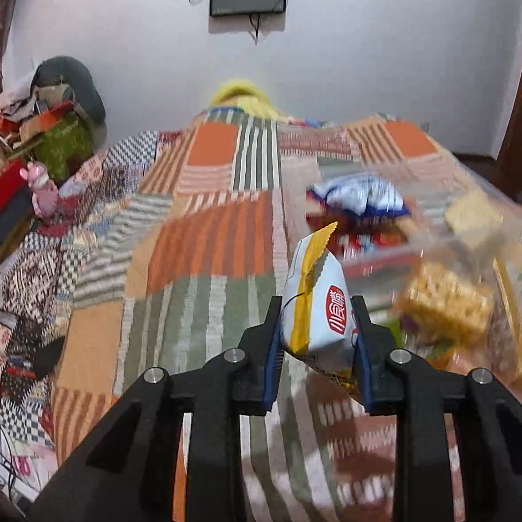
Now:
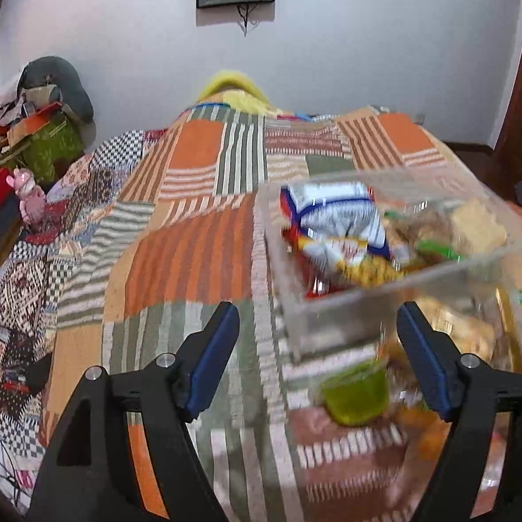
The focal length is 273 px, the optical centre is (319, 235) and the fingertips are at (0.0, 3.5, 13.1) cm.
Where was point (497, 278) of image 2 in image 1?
[493, 250]
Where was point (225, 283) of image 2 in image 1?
[248, 260]
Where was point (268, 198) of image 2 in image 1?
[284, 191]
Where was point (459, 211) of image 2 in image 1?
[459, 202]
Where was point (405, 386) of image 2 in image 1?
[415, 344]
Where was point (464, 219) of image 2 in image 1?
[463, 206]
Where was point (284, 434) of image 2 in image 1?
[305, 393]
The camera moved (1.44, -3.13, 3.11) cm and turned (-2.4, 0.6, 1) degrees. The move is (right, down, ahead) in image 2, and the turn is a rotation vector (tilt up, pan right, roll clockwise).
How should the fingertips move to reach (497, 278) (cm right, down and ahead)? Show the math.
Match in image 1: (493, 250)
Lens distortion: too large to triangulate
Depth ≈ 24.0 cm
Right of the camera ≈ 18.6 cm
Down from the camera ≈ 4.6 cm
From the fingertips = (right, down, depth) − fingertips = (18.6, 4.6, 24.0) − (0.0, 3.5, 13.1) = (18.6, 1.1, 10.9) cm
Between the fingers? no
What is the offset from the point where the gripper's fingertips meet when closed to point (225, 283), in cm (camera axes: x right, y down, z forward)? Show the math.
Match in image 1: (248, 260)
Lens distortion: small
Corrected for the turn = (248, 260) rotated by (2.4, -0.6, -1) degrees = (246, 250)
Parallax in y = 250 − 283 = -33 px
Pixels from centre = 250 − 235 = 15 px
Depth = (focal length × move down − pixels from centre × move ahead) ÷ parallax = (273 × (-3.13) − 15 × 3.11) ÷ (-33) = (-854.49 − 46.65) ÷ (-33) = -901.14 ÷ (-33) = 27.3 cm
Right of the camera ≈ -10.0 cm
Down from the camera ≈ 5.1 cm
From the fingertips = (right, down, depth) − fingertips = (-10.0, 5.1, 27.3) − (0.0, 3.5, 13.1) = (-10.0, 1.6, 14.2) cm
Between the fingers? no
